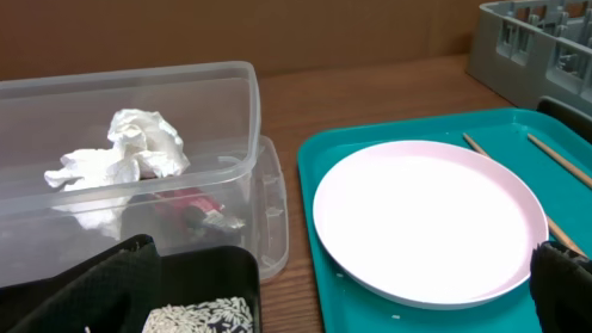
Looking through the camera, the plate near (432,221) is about 32.8cm away.
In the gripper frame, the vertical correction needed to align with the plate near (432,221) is 14.9cm down.
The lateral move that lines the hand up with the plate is 7.2cm right.
